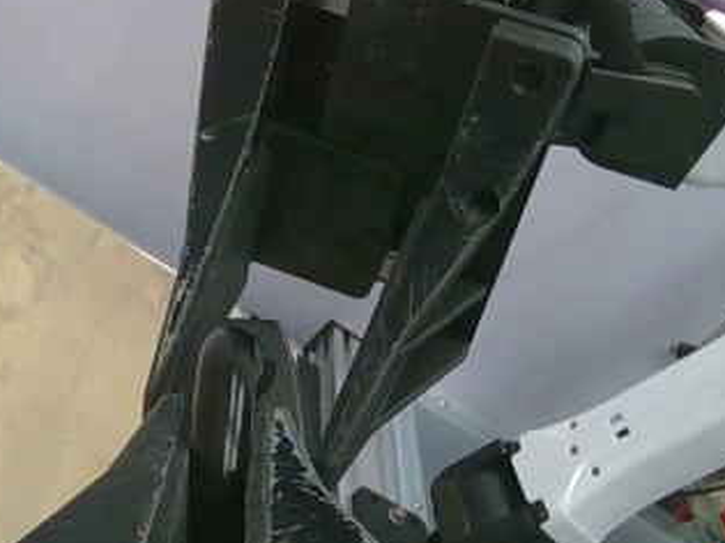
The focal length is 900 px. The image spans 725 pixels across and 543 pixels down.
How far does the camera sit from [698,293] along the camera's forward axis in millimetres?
842

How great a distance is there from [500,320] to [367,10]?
2.132 ft

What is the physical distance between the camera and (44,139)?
28.14 inches

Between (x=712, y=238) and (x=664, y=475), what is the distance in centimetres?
35.2

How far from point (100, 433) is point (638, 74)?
0.396 meters

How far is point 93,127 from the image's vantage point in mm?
712

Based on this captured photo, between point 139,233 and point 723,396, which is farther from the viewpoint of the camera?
point 139,233

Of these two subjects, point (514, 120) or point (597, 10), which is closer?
point (514, 120)

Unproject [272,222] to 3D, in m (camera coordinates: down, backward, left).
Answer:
(-0.015, -0.273, 0.028)

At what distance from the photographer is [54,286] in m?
0.617

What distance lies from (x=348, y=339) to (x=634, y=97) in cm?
57.1

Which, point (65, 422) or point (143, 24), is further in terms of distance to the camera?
point (143, 24)

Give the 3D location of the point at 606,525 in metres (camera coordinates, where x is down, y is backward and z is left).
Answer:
(0.147, -0.534, -0.140)

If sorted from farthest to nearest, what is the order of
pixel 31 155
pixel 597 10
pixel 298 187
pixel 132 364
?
pixel 31 155, pixel 132 364, pixel 597 10, pixel 298 187

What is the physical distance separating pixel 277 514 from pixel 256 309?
73.3cm

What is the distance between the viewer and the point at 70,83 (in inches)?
27.24

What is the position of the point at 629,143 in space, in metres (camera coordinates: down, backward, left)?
(-0.044, -0.318, -0.091)

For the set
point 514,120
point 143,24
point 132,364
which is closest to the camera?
point 514,120

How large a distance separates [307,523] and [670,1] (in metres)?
0.326

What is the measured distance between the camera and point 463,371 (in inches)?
34.89

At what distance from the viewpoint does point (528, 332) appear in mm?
863

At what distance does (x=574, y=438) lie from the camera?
0.541 meters

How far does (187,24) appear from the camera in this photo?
0.673 m
